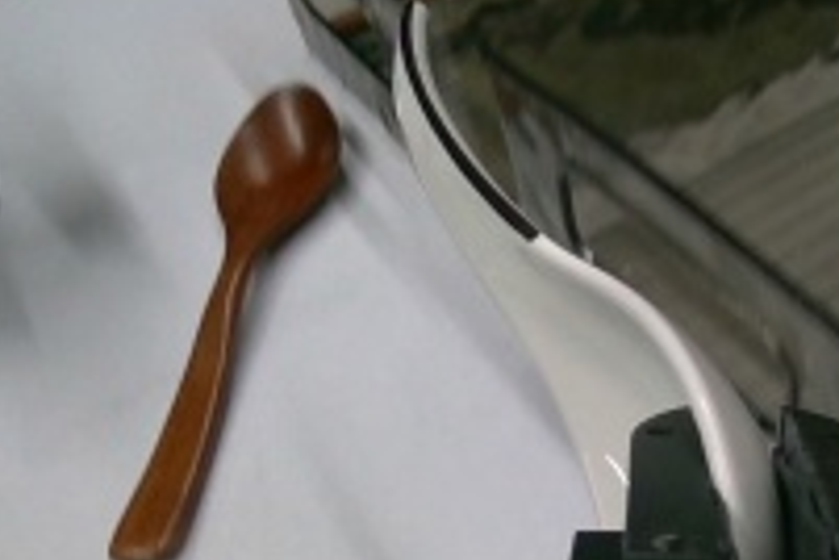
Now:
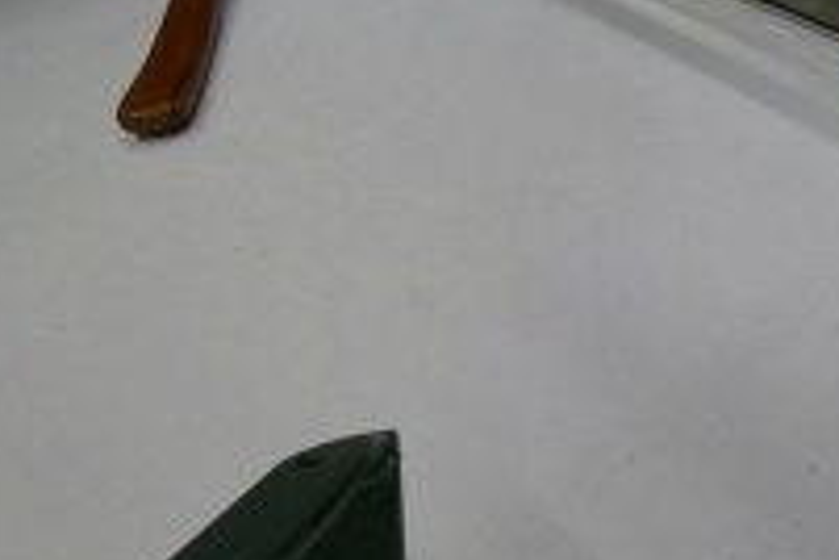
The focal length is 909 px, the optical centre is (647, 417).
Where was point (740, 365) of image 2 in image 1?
out of view
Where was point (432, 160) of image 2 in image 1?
out of view
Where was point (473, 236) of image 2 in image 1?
out of view
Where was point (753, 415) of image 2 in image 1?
out of view
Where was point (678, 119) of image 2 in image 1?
out of view
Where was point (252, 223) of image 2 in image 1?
out of view
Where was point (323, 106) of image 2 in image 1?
[305, 558]
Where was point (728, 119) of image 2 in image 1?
out of view
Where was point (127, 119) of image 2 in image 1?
[117, 557]
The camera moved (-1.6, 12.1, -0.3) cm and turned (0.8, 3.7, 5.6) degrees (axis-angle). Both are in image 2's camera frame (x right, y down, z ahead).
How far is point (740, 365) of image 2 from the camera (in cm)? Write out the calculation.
In image 1: out of view, so can't triangulate
Estimated depth ≈ 15.7 cm
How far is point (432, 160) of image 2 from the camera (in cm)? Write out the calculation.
In image 1: out of view, so can't triangulate
Estimated depth ≈ 20.1 cm
